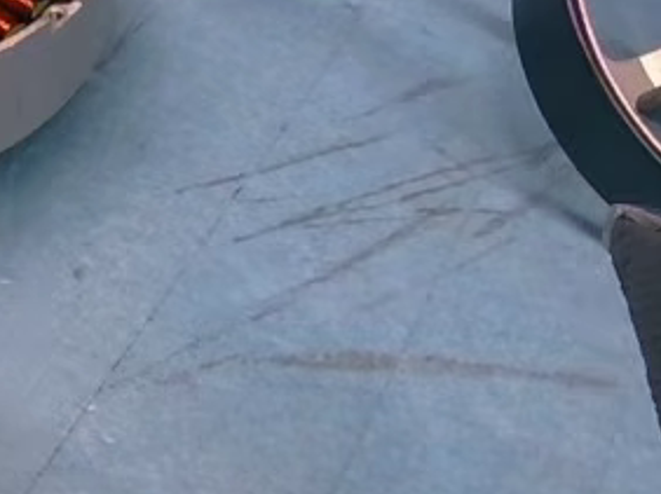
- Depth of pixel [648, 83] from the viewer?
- 0.178 m
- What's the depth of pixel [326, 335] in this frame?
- 0.165 m
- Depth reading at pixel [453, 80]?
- 0.207 m
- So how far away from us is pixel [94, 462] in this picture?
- 0.141 m
